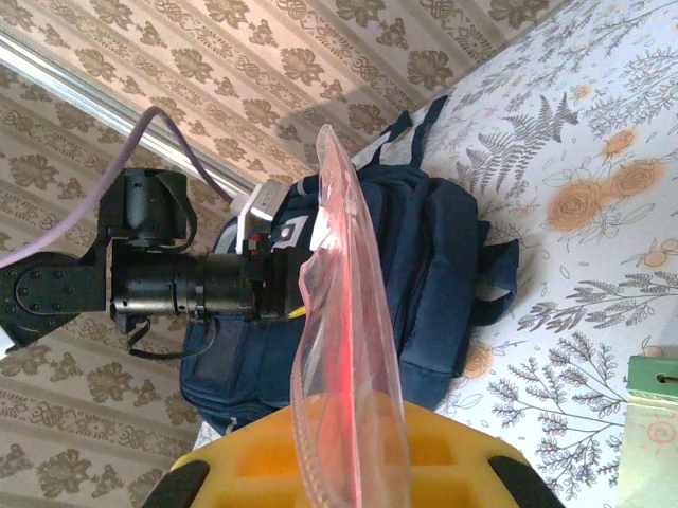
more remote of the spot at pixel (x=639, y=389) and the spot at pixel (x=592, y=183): the spot at pixel (x=592, y=183)
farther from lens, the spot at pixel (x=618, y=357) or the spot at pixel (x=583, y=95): the spot at pixel (x=583, y=95)
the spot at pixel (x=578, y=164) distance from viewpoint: 33.0cm
